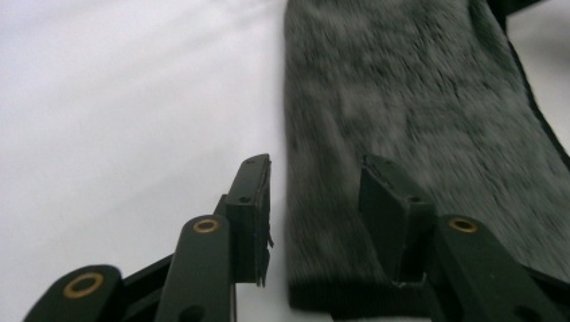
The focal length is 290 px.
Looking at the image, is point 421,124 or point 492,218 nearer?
point 492,218

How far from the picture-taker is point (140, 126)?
15.2cm

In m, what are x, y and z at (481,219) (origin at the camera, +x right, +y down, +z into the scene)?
(0.091, 0.027, 0.135)

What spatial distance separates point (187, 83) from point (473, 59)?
17.7cm

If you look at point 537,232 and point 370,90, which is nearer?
point 537,232

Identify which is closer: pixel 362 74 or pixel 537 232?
pixel 537 232

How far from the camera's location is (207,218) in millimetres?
73

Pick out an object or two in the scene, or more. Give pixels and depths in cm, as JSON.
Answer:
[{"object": "cloth", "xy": [416, 101], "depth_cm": 17.2}]

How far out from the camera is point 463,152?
157mm

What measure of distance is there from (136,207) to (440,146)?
15.9cm

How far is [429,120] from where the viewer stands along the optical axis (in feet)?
0.547

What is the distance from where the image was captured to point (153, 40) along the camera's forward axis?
0.582 ft

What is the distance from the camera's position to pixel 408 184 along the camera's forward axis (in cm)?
8.1

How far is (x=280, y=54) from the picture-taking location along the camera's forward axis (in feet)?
0.613

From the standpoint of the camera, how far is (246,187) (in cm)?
8.2

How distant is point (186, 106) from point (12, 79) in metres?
0.090

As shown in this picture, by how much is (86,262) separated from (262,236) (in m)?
0.090

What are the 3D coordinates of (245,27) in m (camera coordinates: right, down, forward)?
(-0.027, -0.089, 0.193)
